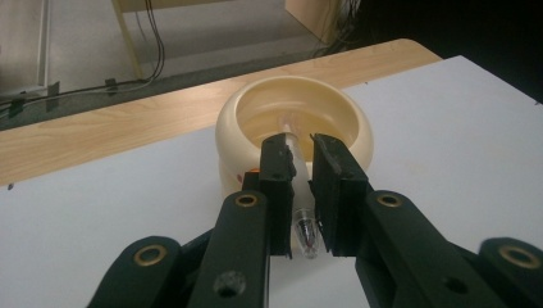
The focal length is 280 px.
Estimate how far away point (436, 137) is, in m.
0.317
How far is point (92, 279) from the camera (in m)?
0.199
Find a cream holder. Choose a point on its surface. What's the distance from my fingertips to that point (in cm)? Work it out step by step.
Where the fingertips would meet: pixel (296, 159), depth ≈ 11.2 cm
Cream holder: pixel (295, 103), depth ≈ 22.0 cm
Ahead = object depth - fingertip depth = 22.0 - 11.2 = 10.8 cm
Right of the fingertips ≈ 0.9 cm
Down from the fingertips ≈ -4.2 cm
Distance = √(ahead² + right² + down²) = √(10.8² + 0.9² + (-4.2)²) = 11.6 cm
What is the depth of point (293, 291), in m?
0.202
